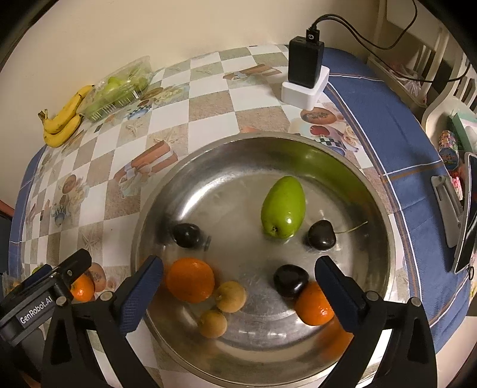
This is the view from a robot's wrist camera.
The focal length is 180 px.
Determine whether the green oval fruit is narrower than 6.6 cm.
yes
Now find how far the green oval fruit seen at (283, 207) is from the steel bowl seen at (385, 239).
Roughly 10.0 cm in a straight line.
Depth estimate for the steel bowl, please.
The steel bowl sits about 12.1 cm away.
